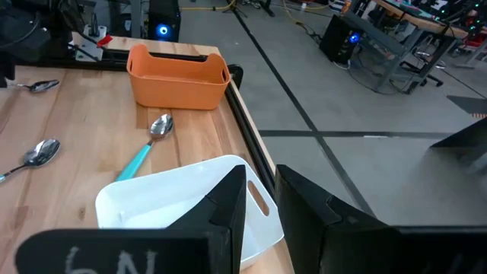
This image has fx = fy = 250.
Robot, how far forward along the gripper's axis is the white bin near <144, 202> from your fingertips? 18.1 cm in the pointing direction.
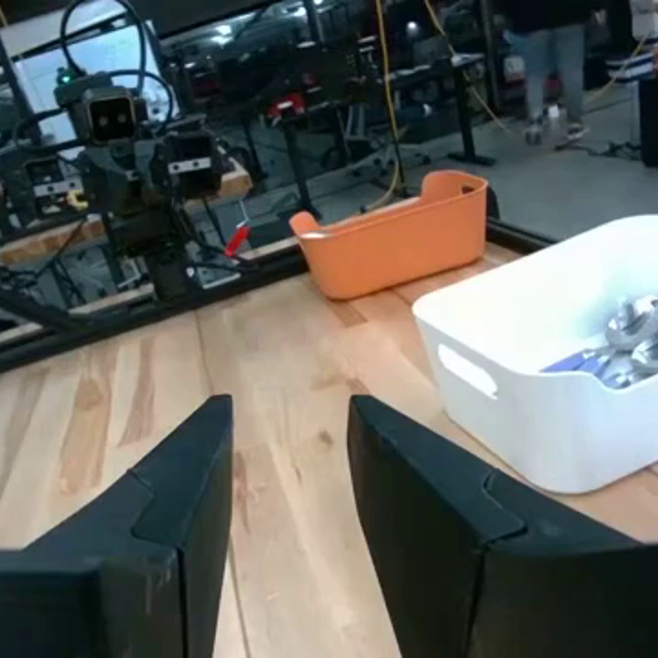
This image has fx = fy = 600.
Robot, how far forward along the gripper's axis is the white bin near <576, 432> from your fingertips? 15.5 cm in the pointing direction.
